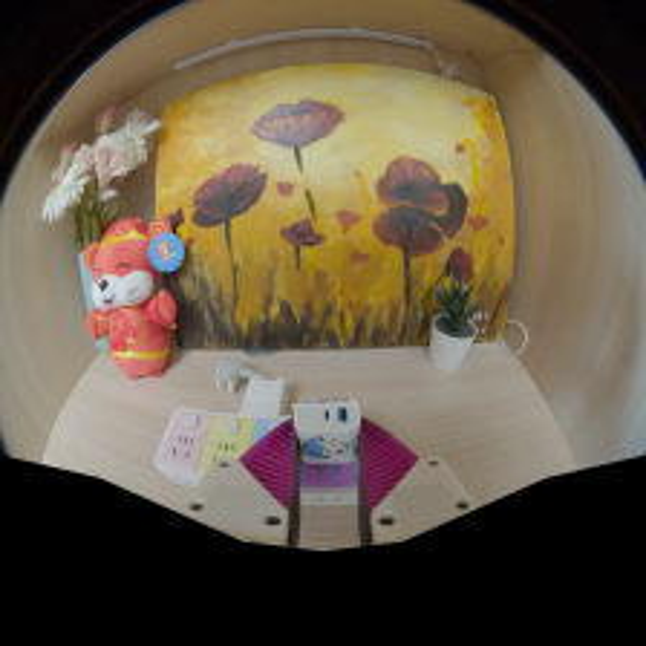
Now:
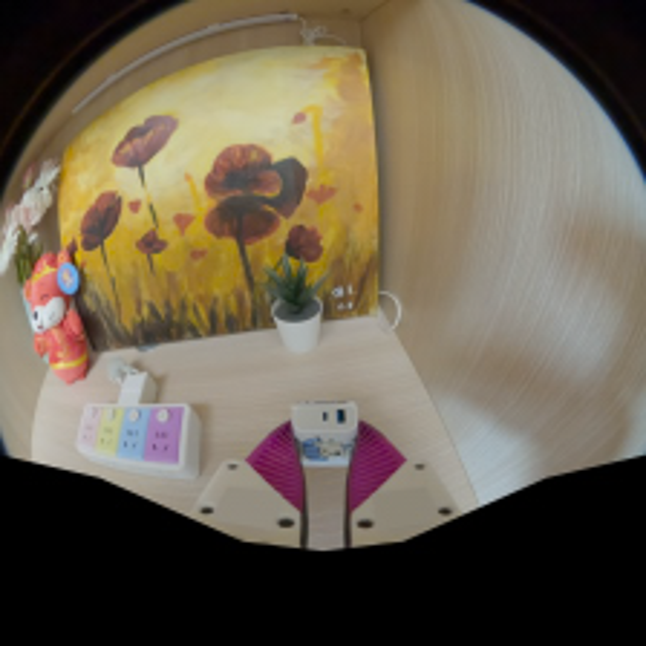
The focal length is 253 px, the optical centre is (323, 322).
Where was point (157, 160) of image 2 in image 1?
[319, 146]
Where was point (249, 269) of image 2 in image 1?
[410, 282]
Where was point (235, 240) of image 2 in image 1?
[401, 250]
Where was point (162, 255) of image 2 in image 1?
[316, 250]
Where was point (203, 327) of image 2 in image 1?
[344, 337]
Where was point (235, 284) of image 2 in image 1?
[392, 295]
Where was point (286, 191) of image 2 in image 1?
[452, 214]
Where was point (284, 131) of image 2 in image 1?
[449, 157]
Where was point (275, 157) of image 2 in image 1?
[443, 179]
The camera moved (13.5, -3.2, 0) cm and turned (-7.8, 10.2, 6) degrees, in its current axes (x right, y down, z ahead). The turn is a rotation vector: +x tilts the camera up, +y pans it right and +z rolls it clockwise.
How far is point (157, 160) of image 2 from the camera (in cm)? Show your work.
Match in image 1: (319, 146)
Lens distortion: too large to triangulate
Depth ≈ 20.3 cm
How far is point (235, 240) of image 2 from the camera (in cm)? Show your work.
Match in image 1: (401, 250)
Lens distortion: too large to triangulate
Depth ≈ 27.6 cm
